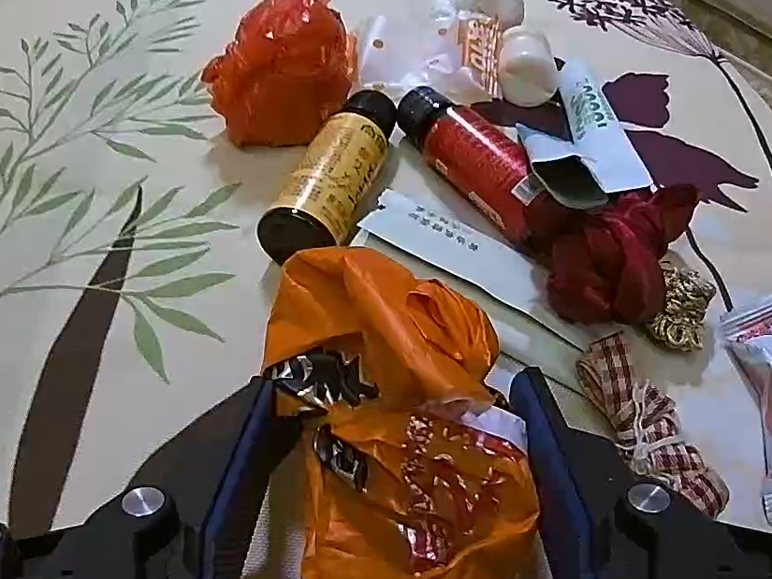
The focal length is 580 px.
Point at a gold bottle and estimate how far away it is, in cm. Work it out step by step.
Location: (330, 180)
Opposite edges: (299, 160), (366, 201)
Span in the image = sqrt((366 - 299)^2 + (201 - 160)^2) = 79 px
Actual span: about 2.3 cm
Distance from the camera = focal length * actual span / span in the image = 580 * 2.3 / 79 = 16.9 cm
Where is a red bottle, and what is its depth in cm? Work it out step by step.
Location: (470, 157)
Opposite edges: (455, 186), (505, 135)
Span in the image = sqrt((505 - 455)^2 + (186 - 135)^2) = 71 px
Actual span: about 2.3 cm
Distance from the camera = focal length * actual span / span in the image = 580 * 2.3 / 71 = 18.8 cm
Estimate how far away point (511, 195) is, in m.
0.166
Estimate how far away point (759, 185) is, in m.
0.210
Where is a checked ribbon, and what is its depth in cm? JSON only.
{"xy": [649, 423], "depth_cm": 12.6}
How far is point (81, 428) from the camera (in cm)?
12.5
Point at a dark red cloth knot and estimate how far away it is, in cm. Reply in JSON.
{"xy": [611, 256], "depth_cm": 13.3}
